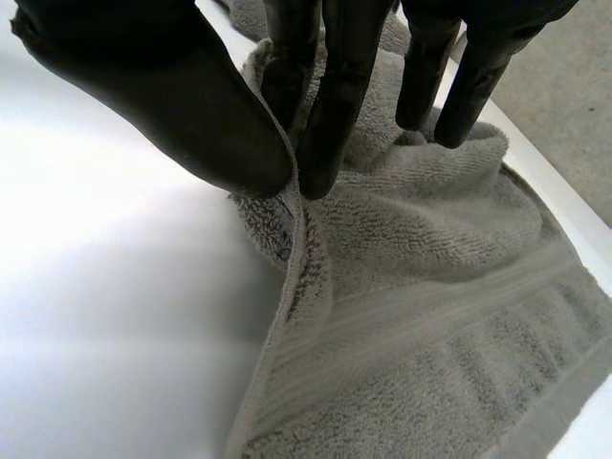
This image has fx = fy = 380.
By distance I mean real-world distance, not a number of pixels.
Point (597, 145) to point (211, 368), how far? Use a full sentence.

Point (597, 145) and point (211, 368) sit about 72.6 cm from each other.

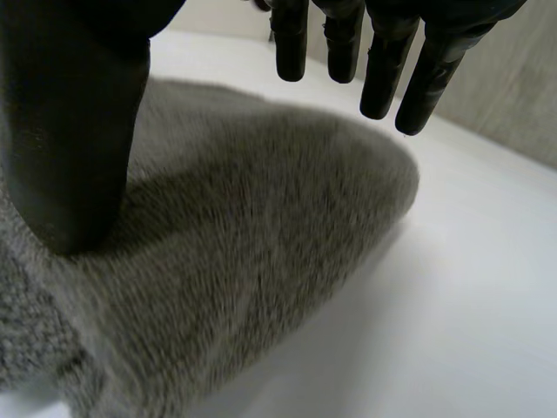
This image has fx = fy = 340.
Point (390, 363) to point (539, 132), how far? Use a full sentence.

Point (390, 363) and point (539, 132) sit about 55.7 cm from each other.

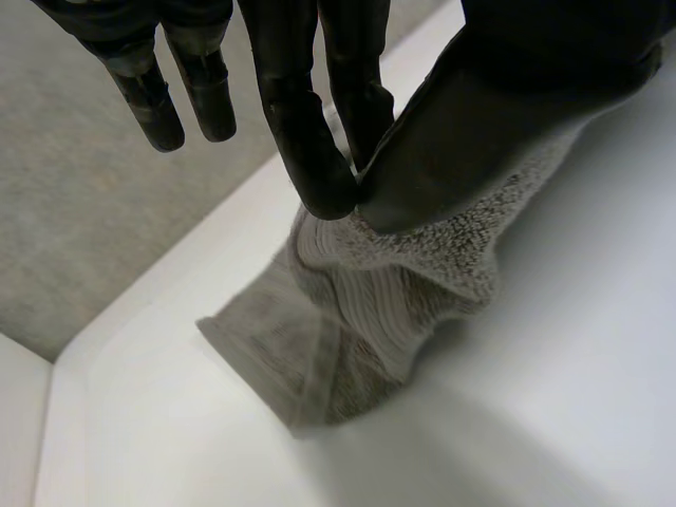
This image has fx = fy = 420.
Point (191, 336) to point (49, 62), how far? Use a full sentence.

Point (191, 336) and point (49, 62) sit about 43.1 cm from each other.

